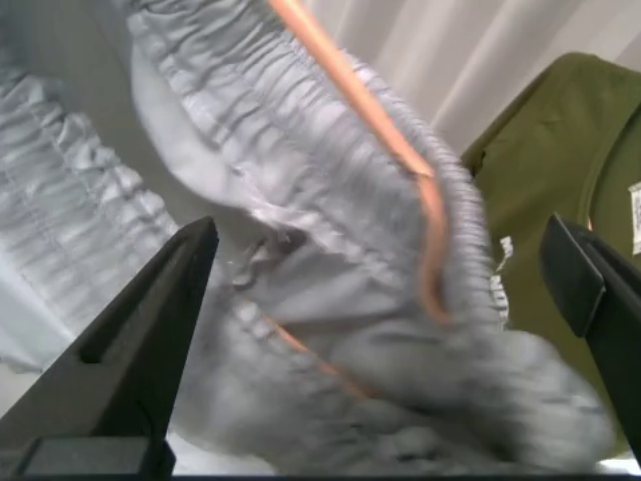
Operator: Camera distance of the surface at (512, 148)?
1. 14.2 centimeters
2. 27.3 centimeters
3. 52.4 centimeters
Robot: 3
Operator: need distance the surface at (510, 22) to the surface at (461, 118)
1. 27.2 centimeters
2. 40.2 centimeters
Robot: 1
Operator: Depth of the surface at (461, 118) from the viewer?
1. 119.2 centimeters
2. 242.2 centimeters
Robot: 1
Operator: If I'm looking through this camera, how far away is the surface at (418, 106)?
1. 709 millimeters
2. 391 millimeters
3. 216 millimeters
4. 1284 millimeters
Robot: 4
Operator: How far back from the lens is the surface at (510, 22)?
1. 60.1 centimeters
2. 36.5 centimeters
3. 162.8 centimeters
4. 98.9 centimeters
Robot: 4
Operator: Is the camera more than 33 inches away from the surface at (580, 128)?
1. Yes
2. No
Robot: 2
